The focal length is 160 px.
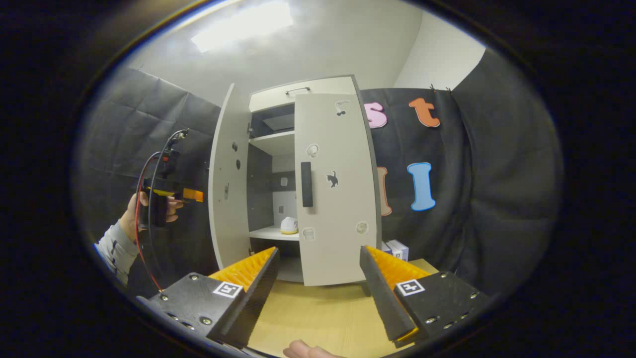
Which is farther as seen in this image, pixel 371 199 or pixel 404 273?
pixel 371 199

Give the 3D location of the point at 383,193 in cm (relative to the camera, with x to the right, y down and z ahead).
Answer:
(38.5, 7.0, 88.7)

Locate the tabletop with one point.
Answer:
(318, 318)

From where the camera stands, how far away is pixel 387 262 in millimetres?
106

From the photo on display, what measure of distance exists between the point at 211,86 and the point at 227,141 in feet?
7.054

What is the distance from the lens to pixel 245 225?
568mm

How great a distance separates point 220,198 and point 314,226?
1.052 ft

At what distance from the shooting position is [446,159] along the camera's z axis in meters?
0.760

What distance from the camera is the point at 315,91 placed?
61.7 centimetres

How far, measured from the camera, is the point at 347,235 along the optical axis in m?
0.467

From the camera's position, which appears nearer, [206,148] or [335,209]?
[335,209]

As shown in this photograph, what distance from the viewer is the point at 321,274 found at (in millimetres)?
445

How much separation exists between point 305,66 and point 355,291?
2.533 m

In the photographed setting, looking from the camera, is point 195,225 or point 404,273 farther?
point 195,225

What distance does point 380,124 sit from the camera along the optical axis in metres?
0.930

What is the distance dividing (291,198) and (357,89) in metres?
0.716

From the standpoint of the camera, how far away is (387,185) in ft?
2.900

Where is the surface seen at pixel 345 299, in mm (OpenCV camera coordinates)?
(105, 535, 471)
